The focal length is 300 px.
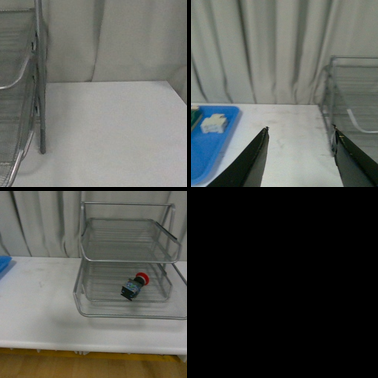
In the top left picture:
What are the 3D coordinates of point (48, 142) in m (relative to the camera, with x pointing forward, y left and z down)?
(0.528, 0.081, 0.089)

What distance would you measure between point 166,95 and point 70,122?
0.826ft

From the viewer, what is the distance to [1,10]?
60.5cm

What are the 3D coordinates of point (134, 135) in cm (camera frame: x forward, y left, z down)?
(57.3, -7.5, 7.9)

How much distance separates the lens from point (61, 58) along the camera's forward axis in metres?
0.695

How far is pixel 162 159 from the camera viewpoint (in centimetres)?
51.9

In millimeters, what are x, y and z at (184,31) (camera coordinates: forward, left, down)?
(716, -200, -139)

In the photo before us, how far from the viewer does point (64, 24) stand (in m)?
0.653

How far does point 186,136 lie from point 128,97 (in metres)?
0.160

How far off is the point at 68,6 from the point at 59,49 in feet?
0.319

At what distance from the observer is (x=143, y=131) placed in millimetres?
588

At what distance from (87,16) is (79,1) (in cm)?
3.6

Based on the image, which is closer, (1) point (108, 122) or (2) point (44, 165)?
(2) point (44, 165)

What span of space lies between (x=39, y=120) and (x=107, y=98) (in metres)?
0.182

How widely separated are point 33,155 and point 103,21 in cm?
33.5

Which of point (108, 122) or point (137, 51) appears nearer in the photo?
point (108, 122)

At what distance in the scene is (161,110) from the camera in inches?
26.04

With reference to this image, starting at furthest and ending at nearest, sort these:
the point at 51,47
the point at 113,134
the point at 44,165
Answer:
the point at 51,47 → the point at 113,134 → the point at 44,165

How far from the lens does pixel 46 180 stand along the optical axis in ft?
1.470

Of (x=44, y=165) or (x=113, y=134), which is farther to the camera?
(x=113, y=134)

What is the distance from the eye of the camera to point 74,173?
1.537ft

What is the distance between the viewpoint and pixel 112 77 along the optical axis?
0.743 meters

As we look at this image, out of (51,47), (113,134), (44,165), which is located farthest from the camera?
(51,47)
